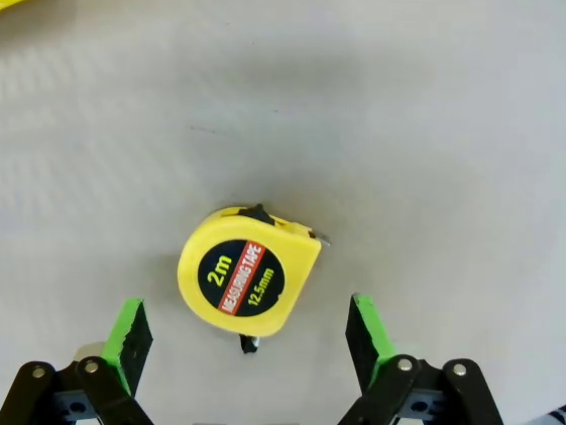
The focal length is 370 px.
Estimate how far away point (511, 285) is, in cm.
17.8
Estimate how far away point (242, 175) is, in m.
0.172
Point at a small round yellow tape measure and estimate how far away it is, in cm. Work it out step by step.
Position in the image: (248, 258)
Edge pixels: (188, 241), (299, 294)
Size in the image = √((299 − 188)² + (294 − 241)²) = 123 px
Real size ≈ 5.5 cm
Distance from the camera = focal length × real size ÷ size in the image = 370 × 5.5 ÷ 123 = 16.5 cm
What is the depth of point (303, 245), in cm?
15.5
